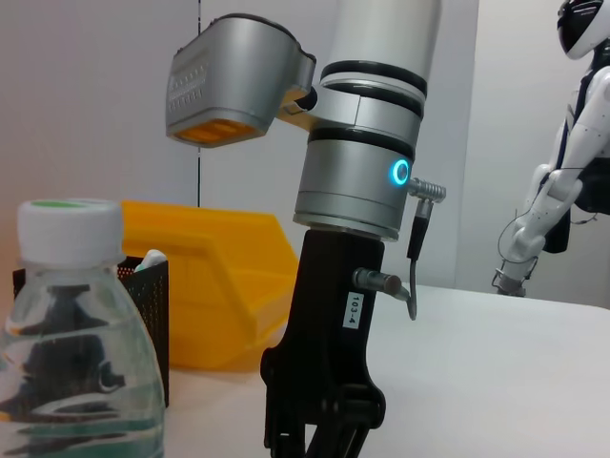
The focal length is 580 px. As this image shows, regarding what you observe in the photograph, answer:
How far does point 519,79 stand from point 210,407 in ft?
7.496

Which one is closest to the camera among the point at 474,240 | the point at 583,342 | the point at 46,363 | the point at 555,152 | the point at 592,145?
the point at 46,363

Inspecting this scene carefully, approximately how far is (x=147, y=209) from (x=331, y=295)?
391 mm

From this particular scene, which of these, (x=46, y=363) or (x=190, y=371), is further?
(x=190, y=371)

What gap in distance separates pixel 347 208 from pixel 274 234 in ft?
1.007

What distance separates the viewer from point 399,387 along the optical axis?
0.481 meters

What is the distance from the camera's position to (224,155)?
906 millimetres

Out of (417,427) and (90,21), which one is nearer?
(417,427)

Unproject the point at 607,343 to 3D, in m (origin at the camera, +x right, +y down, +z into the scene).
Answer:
(0.317, 0.115, 0.602)

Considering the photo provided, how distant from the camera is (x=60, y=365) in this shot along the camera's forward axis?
0.590 ft

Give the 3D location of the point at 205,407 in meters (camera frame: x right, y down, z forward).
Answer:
(-0.070, 0.132, 0.437)

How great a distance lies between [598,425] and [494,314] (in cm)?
26.2

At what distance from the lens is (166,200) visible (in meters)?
0.844

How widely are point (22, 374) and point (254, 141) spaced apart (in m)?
0.728

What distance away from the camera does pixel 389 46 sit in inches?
11.17

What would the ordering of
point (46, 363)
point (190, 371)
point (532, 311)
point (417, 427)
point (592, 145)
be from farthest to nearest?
point (592, 145) → point (532, 311) → point (190, 371) → point (417, 427) → point (46, 363)

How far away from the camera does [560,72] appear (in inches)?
91.14

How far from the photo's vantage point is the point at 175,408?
0.433 metres

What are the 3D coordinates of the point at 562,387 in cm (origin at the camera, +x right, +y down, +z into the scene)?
(22.2, 13.1, 49.4)

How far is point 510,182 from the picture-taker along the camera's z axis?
2449mm

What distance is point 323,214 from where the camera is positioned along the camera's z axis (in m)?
0.286

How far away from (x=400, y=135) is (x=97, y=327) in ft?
0.568

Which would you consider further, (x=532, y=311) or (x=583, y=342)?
(x=532, y=311)
